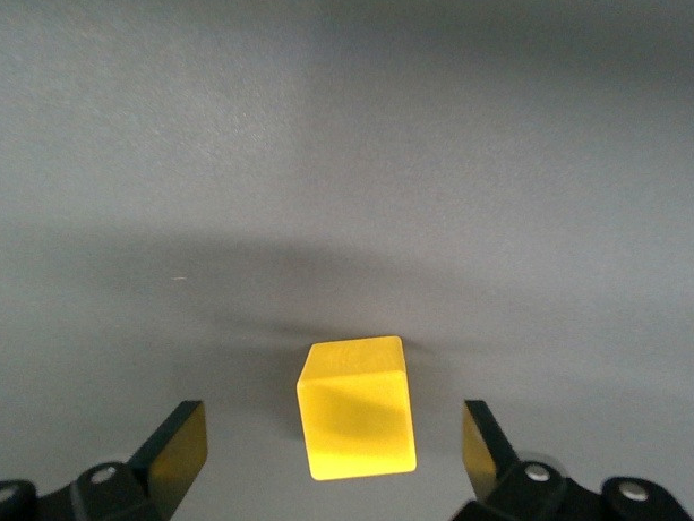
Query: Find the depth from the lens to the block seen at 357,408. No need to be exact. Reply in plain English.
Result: The block seen at 357,408 is at a depth of 19 cm.
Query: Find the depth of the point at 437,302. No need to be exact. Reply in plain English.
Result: The point at 437,302 is at a depth of 24 cm.
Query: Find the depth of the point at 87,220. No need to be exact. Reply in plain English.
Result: The point at 87,220 is at a depth of 24 cm.
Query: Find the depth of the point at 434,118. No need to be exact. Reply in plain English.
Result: The point at 434,118 is at a depth of 22 cm.
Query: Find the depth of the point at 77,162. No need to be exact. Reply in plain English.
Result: The point at 77,162 is at a depth of 23 cm.
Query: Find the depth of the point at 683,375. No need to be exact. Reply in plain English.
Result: The point at 683,375 is at a depth of 24 cm.
